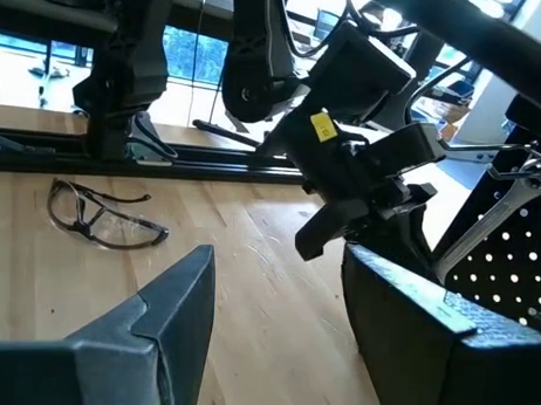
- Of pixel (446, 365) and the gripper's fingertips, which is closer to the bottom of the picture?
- Pixel (446, 365) is nearer the bottom of the picture than the gripper's fingertips.
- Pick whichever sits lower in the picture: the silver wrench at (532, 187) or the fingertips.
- The fingertips are lower in the picture.
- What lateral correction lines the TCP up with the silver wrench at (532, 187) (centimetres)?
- For the silver wrench at (532, 187): 21.5 centimetres right.
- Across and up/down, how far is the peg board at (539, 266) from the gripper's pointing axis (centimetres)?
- You'd move 22.6 centimetres right and 10.5 centimetres down.
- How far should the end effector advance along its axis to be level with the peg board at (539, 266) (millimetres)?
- The peg board at (539, 266) is 170 millimetres ahead.
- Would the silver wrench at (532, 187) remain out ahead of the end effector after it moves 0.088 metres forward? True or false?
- True.
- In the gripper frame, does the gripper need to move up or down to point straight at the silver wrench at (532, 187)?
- It's down.
